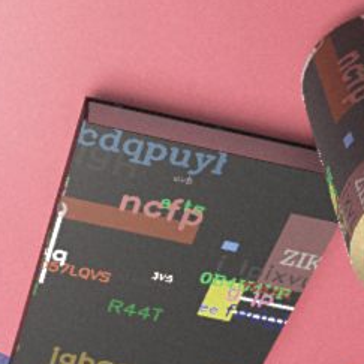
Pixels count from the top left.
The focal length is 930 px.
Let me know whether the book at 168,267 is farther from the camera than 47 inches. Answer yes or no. no
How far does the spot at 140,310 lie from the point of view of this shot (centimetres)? 49.3 centimetres
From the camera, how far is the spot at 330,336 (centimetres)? 54.3 centimetres
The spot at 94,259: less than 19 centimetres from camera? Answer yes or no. no
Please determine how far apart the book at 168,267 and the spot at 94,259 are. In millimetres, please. 37 millimetres
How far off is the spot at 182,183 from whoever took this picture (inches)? 17.5 inches
